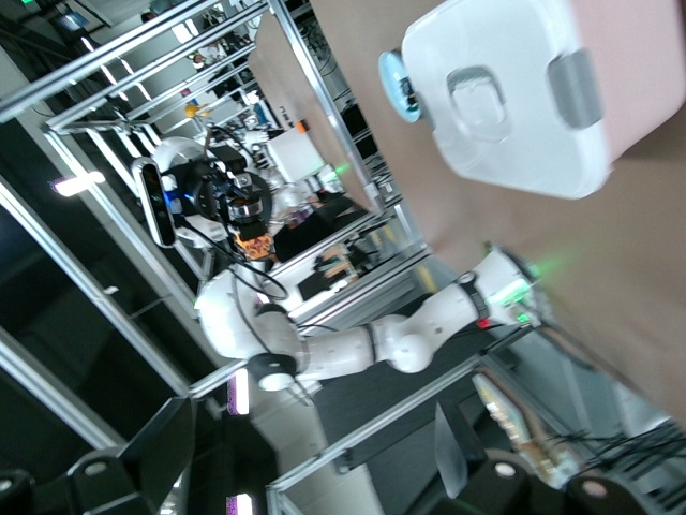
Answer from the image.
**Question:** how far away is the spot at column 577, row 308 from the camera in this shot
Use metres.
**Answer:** 0.88 m

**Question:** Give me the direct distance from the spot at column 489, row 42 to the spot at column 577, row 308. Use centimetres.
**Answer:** 66 cm

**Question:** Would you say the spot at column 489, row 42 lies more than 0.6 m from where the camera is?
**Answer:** no

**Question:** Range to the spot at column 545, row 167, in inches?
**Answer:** 18 in

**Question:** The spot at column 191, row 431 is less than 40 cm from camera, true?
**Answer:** yes

